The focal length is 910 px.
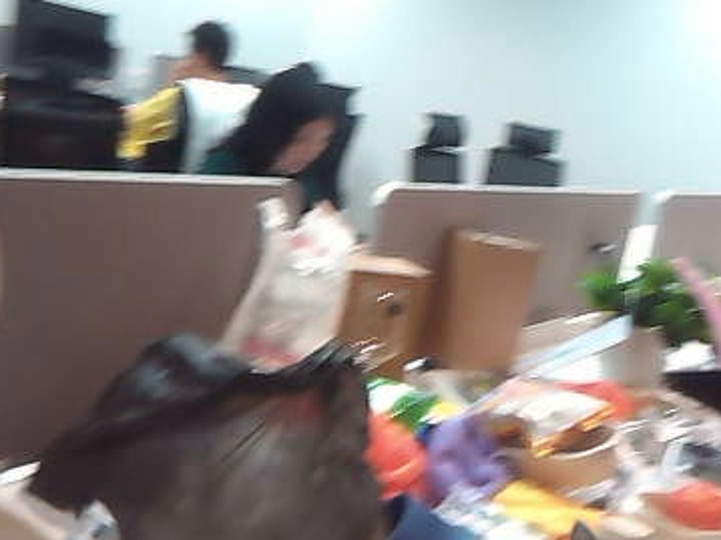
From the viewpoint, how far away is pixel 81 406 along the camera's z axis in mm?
1073

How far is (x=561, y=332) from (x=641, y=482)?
77.0 cm

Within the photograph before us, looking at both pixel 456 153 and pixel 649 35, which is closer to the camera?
pixel 456 153

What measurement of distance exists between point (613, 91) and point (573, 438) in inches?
151.97

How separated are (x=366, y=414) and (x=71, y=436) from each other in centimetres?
22.6

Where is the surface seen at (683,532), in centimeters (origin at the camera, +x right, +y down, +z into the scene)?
(39.2, 31.8, 111.4)

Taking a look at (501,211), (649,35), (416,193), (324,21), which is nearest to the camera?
(416,193)

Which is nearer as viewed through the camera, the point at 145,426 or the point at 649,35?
the point at 145,426

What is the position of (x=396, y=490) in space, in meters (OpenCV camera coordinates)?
(0.044, 0.261, 1.107)

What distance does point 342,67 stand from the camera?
550.5cm

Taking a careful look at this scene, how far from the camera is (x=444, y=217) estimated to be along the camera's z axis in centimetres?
157.4

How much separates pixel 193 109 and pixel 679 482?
5.170 ft

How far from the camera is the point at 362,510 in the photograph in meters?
0.684

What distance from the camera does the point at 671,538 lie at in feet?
3.666

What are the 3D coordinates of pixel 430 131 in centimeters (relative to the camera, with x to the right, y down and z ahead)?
(29.7, -58.8, 382.5)

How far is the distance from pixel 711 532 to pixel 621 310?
60.7 centimetres

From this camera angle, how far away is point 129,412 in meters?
0.700

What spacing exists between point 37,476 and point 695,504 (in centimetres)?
78.8

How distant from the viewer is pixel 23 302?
0.965m

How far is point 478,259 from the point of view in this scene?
1.552 metres

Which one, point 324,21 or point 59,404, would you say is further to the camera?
point 324,21

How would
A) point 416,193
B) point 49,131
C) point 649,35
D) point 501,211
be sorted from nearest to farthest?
point 416,193 < point 501,211 < point 49,131 < point 649,35

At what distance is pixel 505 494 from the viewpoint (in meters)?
1.154
